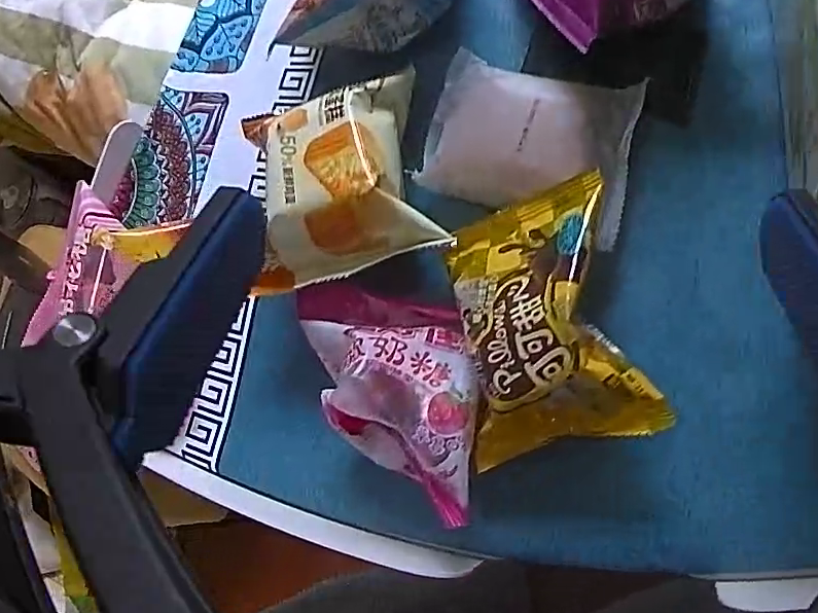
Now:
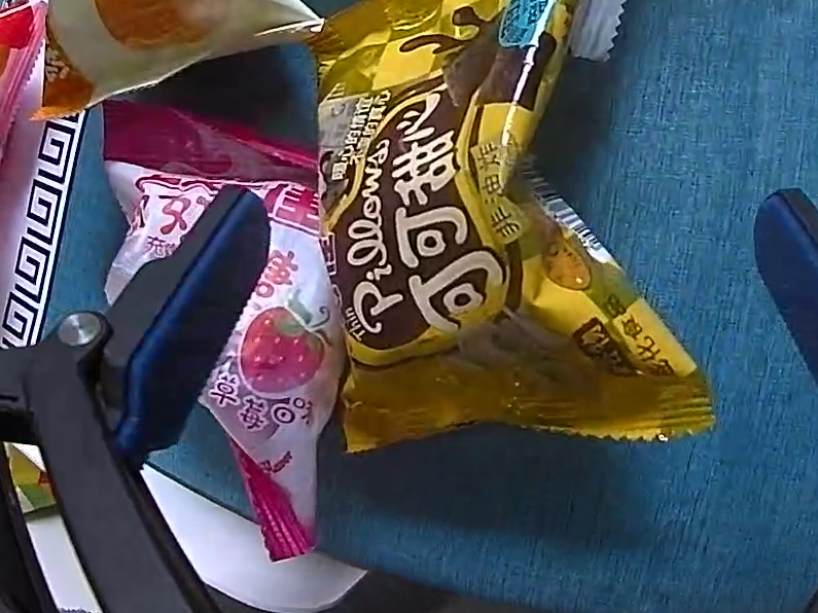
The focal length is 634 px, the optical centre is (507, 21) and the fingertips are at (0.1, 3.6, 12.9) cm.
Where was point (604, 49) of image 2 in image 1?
[611, 245]
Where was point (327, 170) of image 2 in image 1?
[469, 318]
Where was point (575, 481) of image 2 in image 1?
[604, 462]
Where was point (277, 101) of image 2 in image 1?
[415, 278]
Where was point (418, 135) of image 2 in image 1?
[521, 297]
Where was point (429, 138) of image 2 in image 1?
[528, 299]
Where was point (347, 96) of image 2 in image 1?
[471, 278]
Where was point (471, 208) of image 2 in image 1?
[554, 329]
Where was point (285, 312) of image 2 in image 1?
[448, 393]
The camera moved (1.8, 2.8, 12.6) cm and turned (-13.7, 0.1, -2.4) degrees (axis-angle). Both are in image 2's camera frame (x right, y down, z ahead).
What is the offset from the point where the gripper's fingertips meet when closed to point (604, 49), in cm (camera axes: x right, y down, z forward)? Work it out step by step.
Match in image 1: (611, 245)
Lens distortion: too large to triangulate
Estimated depth ≈ 14.6 cm
Right of the camera = (x - centre x) × depth / focal length = (604 - 507) × 14.6 / 634 = 2.2 cm
Down from the camera = (y - centre y) × depth / focal length = (49 - 21) × 14.6 / 634 = 0.6 cm
From the fingertips = (right, down, depth) - fingertips = (2.2, 0.6, 14.6) - (0.1, 3.6, 12.9) = (2.1, -3.0, 1.7) cm
Is that point where the fingertips would close? no
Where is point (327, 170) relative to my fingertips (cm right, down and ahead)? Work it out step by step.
Match in image 1: (469, 318)
Lens distortion: significant, but it mostly cancels in the depth
With the camera's turn undone = (469, 318) rotated by (13.7, -0.1, 2.4) degrees = (462, 147)
Parallax in x = 462 - 327 = 135 px
Pixels from centre = 462 - 507 = -45 px
Depth = (focal length × move right - pixels from centre × move ahead) / parallax = (634 × 1.8 - (-45) × 12.6) / 135 = (1141.2 - (-567)) / 135 = 1708.2 / 135 = 12.7 cm
Right of the camera ≈ -3.8 cm
Down from the camera ≈ 3.1 cm
From the fingertips = (right, down, depth) - fingertips = (-3.8, 3.1, 12.7) - (0.1, 3.6, 12.9) = (-3.9, -0.5, -0.2) cm
Is that point where the fingertips would close? maybe
